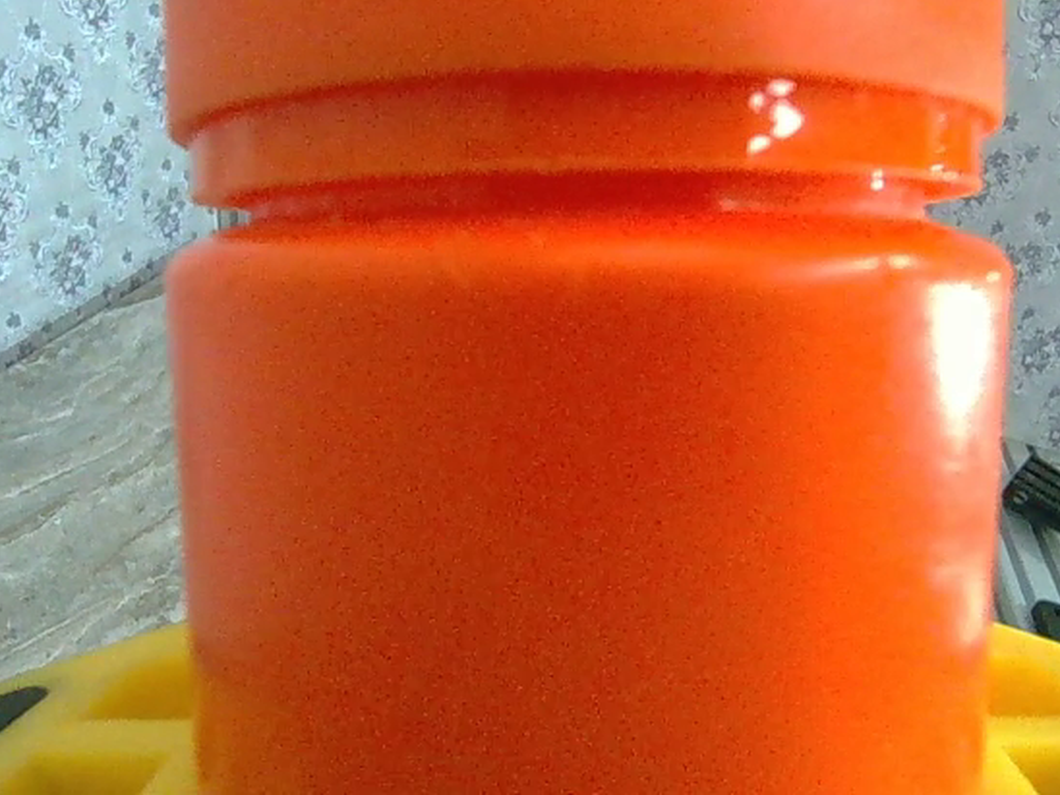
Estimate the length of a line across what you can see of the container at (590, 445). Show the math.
Physical size ≈ 5.8 cm
Edge pixels: (171, 330), (1008, 330)
Apparent size = 1008 − 171 = 837 px
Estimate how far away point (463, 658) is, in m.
0.046
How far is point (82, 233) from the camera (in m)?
0.588
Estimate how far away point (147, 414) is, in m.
0.517
